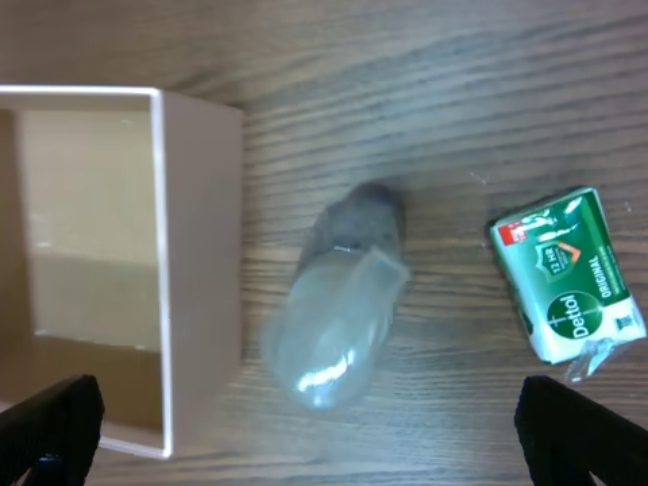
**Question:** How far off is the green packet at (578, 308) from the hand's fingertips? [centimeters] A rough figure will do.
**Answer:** 21 centimeters.

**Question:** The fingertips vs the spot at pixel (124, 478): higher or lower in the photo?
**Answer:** Higher.

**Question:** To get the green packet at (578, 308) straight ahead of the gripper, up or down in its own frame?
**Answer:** Down.

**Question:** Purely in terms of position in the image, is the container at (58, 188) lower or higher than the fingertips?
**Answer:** Higher.

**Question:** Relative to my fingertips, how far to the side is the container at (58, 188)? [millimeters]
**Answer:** Left by 189 millimeters.

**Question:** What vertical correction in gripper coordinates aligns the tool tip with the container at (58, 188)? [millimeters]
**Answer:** Down by 31 millimeters.

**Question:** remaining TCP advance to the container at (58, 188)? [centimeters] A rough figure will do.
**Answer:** 25 centimeters.

